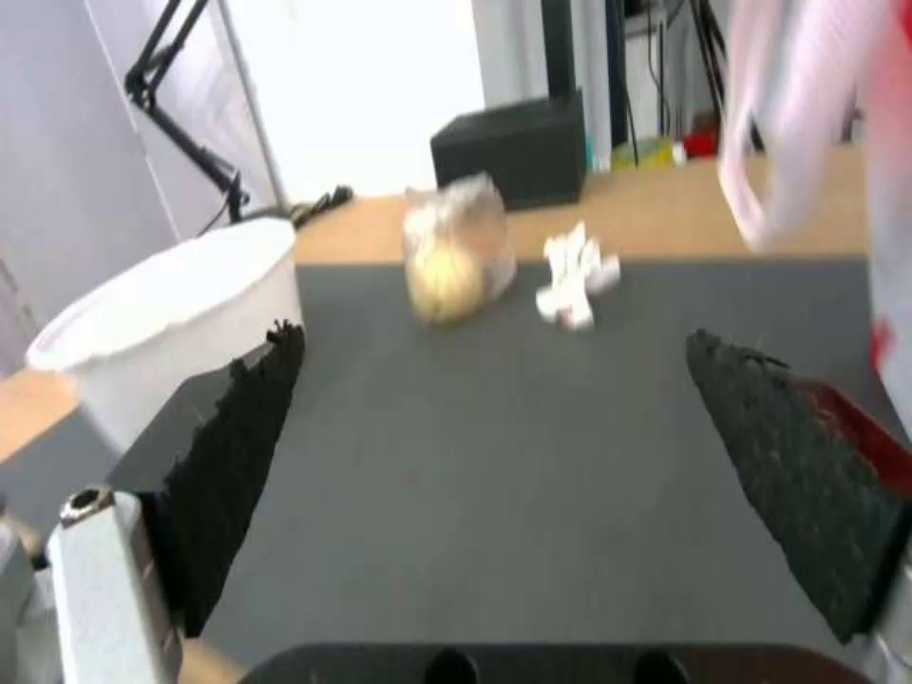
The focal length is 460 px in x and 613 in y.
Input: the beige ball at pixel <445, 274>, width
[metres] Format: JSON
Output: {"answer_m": 0.071}
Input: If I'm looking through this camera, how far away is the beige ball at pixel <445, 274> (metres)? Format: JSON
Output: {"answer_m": 0.422}
